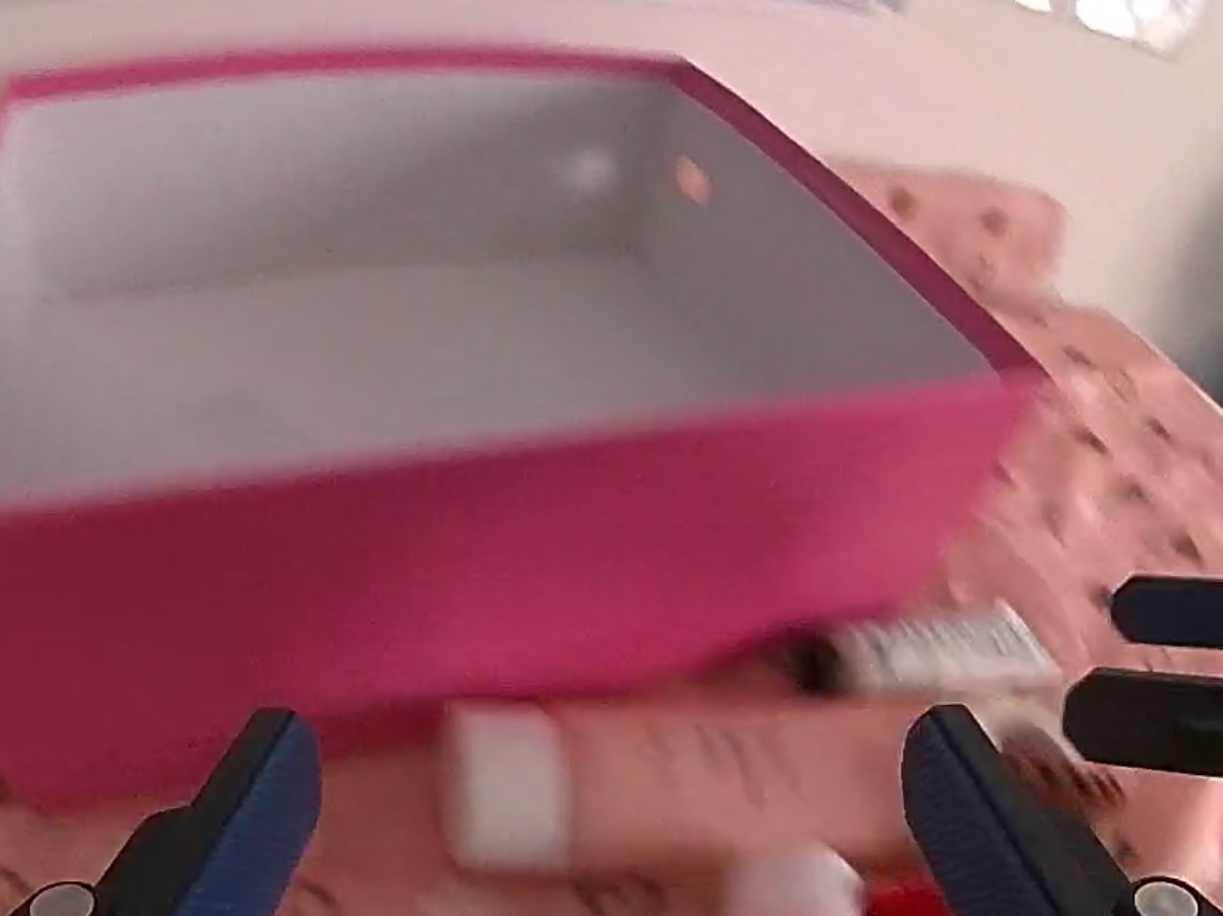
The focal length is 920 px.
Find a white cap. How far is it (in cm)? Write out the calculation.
Location: (503, 755)
Edge pixels: (446, 788), (571, 788)
Apparent size = 571 - 446 = 125 px
Actual size ≈ 2.8 cm
Distance from the camera = focal length × actual size / apparent size = 920 × 2.8 / 125 = 20.6 cm
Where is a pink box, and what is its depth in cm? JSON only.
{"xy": [346, 389], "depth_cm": 33.4}
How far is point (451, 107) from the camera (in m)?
0.36
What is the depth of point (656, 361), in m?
0.39
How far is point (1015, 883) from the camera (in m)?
0.08
